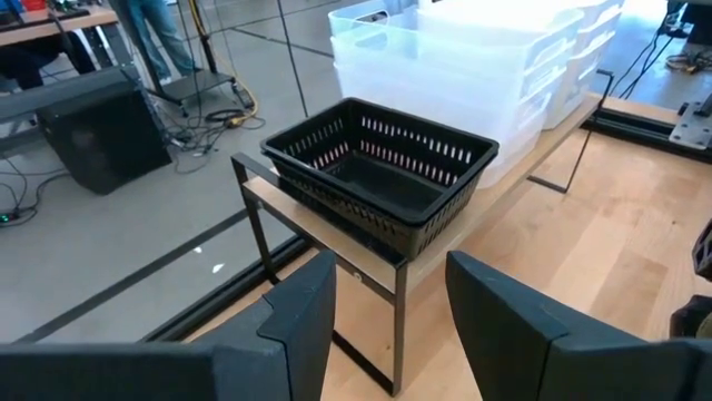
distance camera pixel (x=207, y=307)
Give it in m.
0.398

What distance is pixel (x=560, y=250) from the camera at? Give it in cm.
45.5

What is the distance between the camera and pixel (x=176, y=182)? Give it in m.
2.126

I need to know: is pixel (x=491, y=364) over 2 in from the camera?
yes

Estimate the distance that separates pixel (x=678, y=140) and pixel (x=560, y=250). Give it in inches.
13.4

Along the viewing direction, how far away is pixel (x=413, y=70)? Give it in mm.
292

